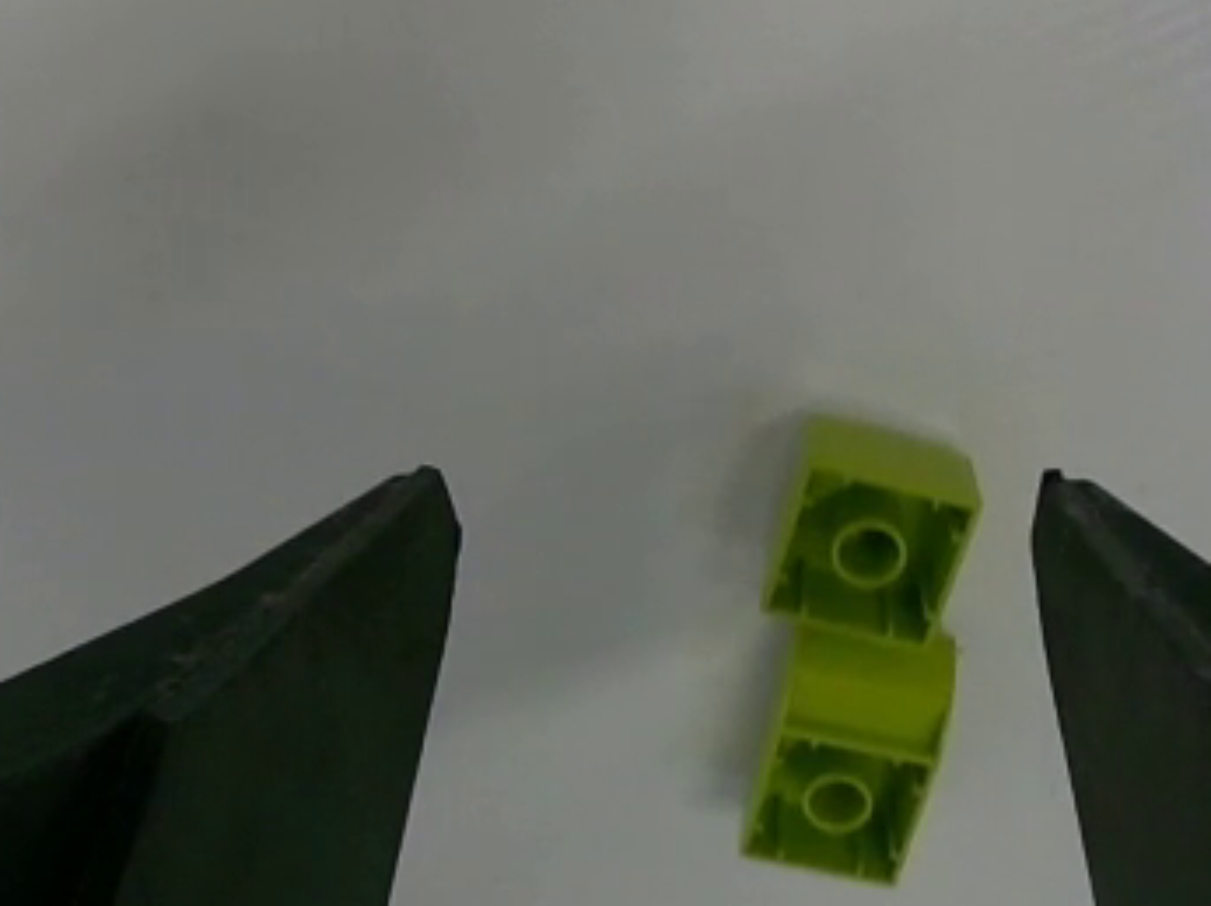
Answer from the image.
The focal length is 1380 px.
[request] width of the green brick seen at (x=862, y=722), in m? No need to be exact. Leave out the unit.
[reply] 0.03
